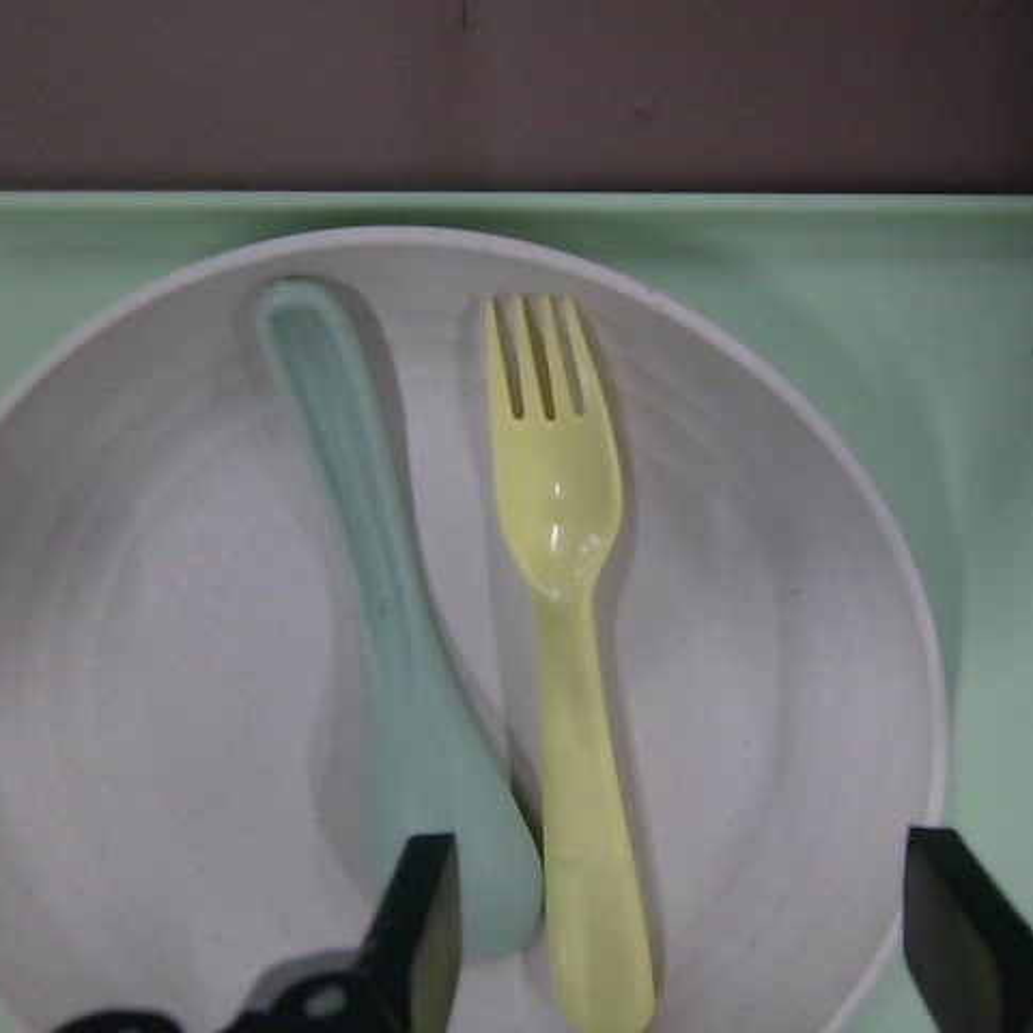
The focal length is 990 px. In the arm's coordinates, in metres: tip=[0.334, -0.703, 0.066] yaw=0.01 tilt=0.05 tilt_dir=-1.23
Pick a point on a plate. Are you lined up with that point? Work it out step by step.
Plate: at (138, 700)
Spot straight below the gripper: (658, 751)
Gap right in the picture: about -0.109 m
Gap up in the picture: about 0.015 m
Picture right, in the arm's axes = (cos(yaw), sin(yaw)) = (cos(0.01), sin(0.01)) = (1.000, 0.010)
Picture up, in the arm's axes = (-sin(yaw), cos(yaw)) = (-0.010, 1.000)
Move = gap right * picture right + gap up * picture up = -0.109 * (1.000, 0.010) + 0.015 * (-0.010, 1.000) = (-0.109, 0.014) m
Target = tip + move = (0.334, -0.703) + (-0.109, 0.014) = (0.225, -0.689) m
Distance to move = sqrt((-0.109)^2 + 0.014^2) = 0.110 m
Lined up (within 0.02 m)? 0.110 >= 0.02, so no
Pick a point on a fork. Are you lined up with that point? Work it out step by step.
Fork: at (560, 496)
Spot straight below the gripper: (658, 751)
Gap right in the picture: about -0.019 m
Gap up in the picture: about 0.058 m
Picture right, in the arm's axes = (cos(yaw), sin(yaw)) = (cos(0.01), sin(0.01)) = (1.000, 0.010)
Picture up, in the arm's axes = (-sin(yaw), cos(yaw)) = (-0.010, 1.000)
Move = gap right * picture right + gap up * picture up = -0.019 * (1.000, 0.010) + 0.058 * (-0.010, 1.000) = (-0.020, 0.058) m
Target = tip + move = (0.334, -0.703) + (-0.020, 0.058) = (0.314, -0.645) m
Distance to move = sqrt((-0.020)^2 + 0.058^2) = 0.061 m
Lined up (within 0.02 m)? 0.061 >= 0.02, so no
